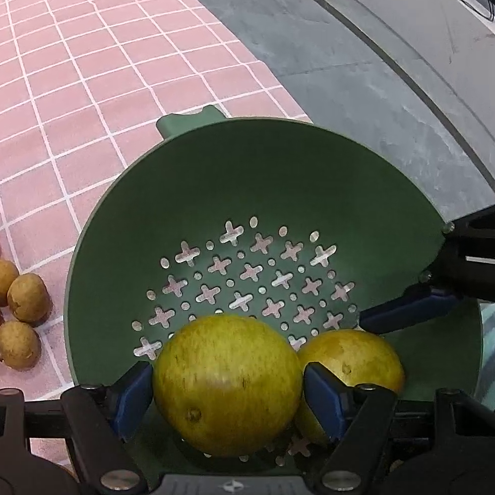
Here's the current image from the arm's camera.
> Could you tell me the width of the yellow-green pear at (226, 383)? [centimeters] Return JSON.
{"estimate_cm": 5.7}
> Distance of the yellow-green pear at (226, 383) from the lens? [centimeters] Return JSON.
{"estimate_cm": 13.1}
